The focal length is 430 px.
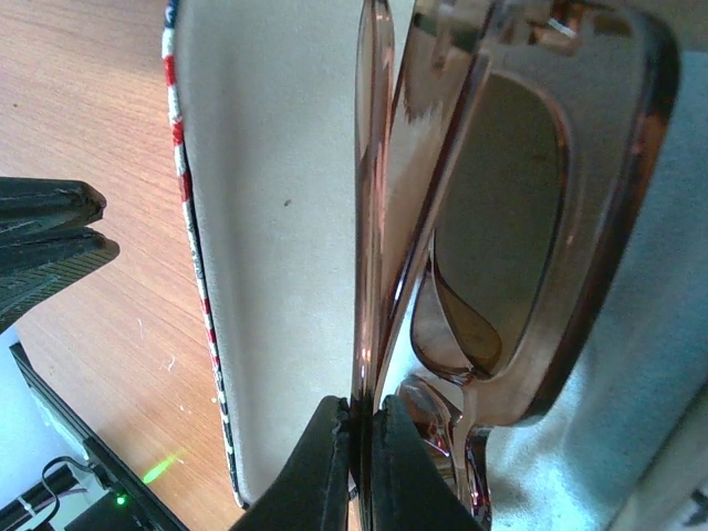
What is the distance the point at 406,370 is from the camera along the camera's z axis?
0.419ft

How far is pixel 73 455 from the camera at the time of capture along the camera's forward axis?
0.625m

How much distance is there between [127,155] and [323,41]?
12.0 cm

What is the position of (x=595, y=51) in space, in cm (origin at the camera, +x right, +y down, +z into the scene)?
(4.1, -3.6, 7.3)

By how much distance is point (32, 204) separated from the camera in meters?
0.099

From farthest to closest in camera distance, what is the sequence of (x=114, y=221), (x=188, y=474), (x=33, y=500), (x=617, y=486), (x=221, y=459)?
(x=33, y=500) > (x=188, y=474) > (x=221, y=459) > (x=114, y=221) > (x=617, y=486)

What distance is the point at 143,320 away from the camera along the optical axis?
255mm

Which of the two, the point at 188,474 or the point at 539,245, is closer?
the point at 539,245

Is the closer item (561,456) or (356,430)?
(356,430)

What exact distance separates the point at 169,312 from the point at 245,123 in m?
0.132

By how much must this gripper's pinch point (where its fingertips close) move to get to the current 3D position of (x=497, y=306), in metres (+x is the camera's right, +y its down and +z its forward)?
(0.033, -0.022, 0.009)

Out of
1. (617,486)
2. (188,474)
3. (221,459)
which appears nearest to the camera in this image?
(617,486)

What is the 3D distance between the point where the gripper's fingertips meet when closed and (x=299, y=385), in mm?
89

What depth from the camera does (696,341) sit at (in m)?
0.084

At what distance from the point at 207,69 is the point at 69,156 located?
5.25 inches

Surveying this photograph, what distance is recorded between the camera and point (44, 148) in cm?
23.6

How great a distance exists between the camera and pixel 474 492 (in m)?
0.131

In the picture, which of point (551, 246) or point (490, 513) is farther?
point (490, 513)

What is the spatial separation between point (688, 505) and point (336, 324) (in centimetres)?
10.2

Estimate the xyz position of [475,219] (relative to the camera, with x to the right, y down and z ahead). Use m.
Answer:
(0.028, -0.010, 0.100)

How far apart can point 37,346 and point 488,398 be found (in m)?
0.551

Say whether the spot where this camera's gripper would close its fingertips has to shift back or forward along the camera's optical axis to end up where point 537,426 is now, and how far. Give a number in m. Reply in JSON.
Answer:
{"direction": "forward", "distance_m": 0.018}

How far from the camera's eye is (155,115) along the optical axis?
0.525 feet

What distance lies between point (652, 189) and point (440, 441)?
0.286ft

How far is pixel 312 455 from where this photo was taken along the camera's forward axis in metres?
0.065

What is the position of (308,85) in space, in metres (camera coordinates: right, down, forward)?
(-0.012, -0.047, 0.113)

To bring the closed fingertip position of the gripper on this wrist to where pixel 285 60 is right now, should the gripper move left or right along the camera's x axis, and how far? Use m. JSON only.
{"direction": "left", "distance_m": 0.019}
